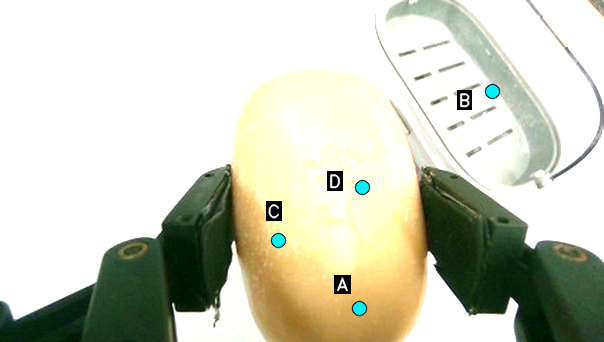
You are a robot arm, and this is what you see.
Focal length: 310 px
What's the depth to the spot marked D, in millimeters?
79
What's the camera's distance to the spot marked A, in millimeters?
73
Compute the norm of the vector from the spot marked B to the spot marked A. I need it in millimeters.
169
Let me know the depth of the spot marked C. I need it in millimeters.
77
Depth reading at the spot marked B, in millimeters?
184
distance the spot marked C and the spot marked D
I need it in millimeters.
25
